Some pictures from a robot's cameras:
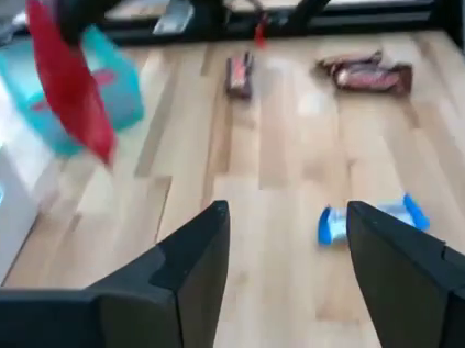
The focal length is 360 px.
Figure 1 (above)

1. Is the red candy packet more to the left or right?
left
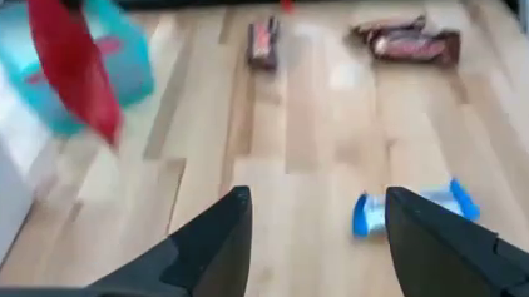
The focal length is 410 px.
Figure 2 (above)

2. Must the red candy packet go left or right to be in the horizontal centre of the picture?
right
